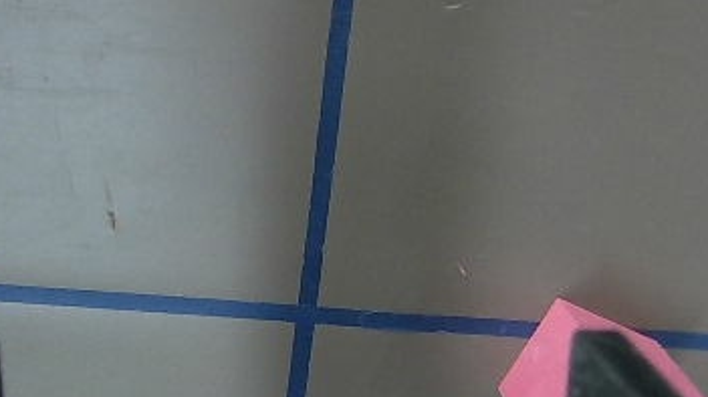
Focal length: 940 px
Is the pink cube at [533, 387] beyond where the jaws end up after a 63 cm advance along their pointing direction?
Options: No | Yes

No

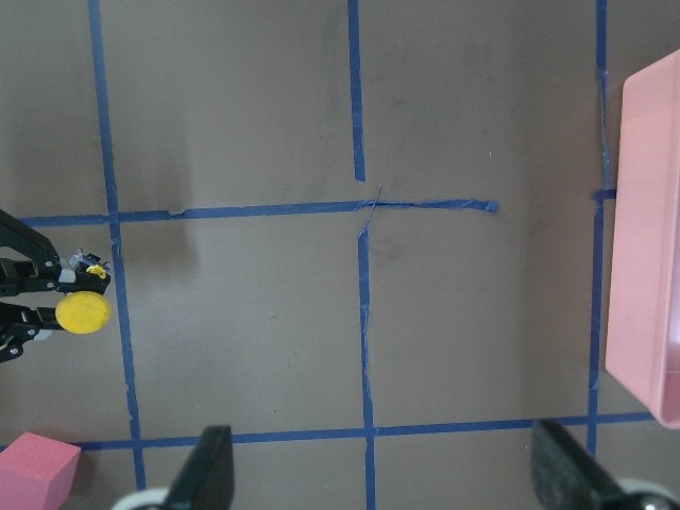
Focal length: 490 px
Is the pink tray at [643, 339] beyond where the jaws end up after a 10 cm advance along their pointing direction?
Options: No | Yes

Yes

